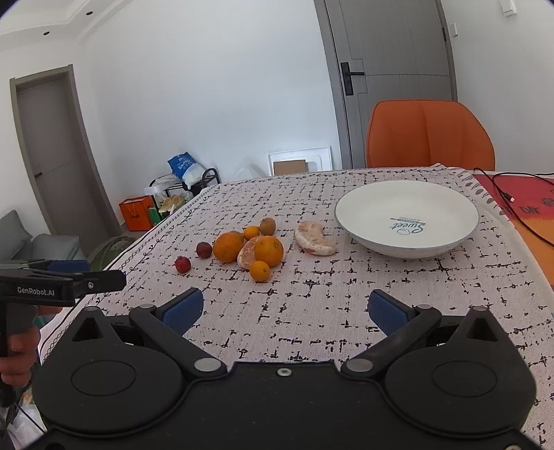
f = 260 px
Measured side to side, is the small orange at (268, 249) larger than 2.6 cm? Yes
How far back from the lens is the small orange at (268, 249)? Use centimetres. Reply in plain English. The small orange at (268, 249) has a depth from the camera of 31.7 cm.
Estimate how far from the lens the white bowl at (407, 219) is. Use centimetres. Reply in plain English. Relative to the camera, the white bowl at (407, 219) sits at a depth of 35.6 cm.
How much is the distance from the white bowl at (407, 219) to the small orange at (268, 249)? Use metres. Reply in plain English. The distance from the white bowl at (407, 219) to the small orange at (268, 249) is 0.210 m.
